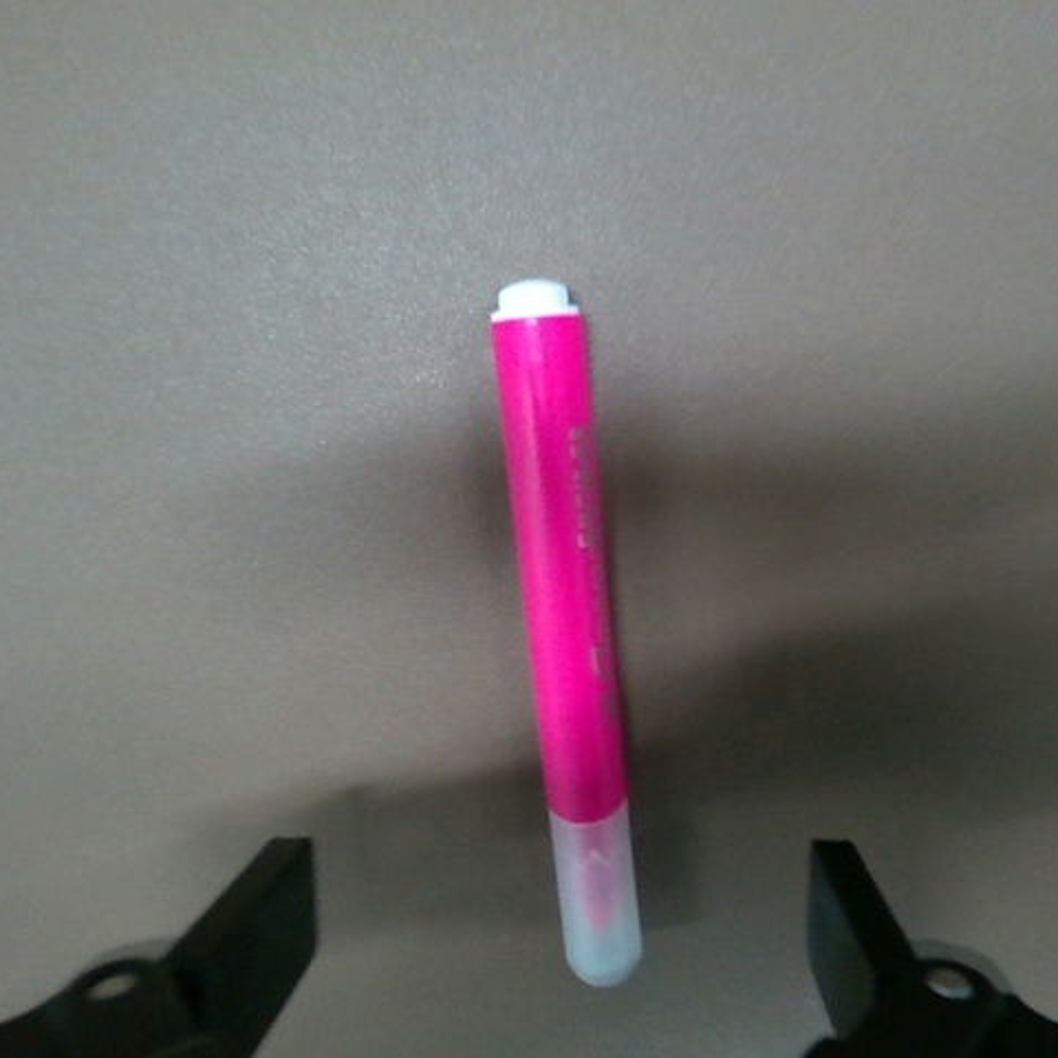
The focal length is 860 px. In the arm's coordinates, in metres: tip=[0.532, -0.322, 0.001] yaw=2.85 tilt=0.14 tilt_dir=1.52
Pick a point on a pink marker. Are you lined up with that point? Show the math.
Pink marker: pixel (538, 336)
Spot straight below the gripper: (563, 861)
Error right in the picture ≈ -0.001 m
Error up in the picture ≈ 0.098 m
Picture right, in the arm's axes = (cos(yaw), sin(yaw)) = (cos(2.85), sin(2.85)) = (-0.958, 0.287)
Picture up, in the arm's axes = (-sin(yaw), cos(yaw)) = (-0.287, -0.958)
Move = error right × picture right + error up × picture up = -0.001 × (-0.958, 0.287) + 0.098 × (-0.287, -0.958) = (-0.027, -0.094) m
New position = tip + move = (0.532, -0.322) + (-0.027, -0.094) = (0.505, -0.416) m
Distance to move = √((-0.027)² + (-0.094)²) = 0.098 m
Lined up (within 0.02 m)? 0.098 ≥ 0.02, so no
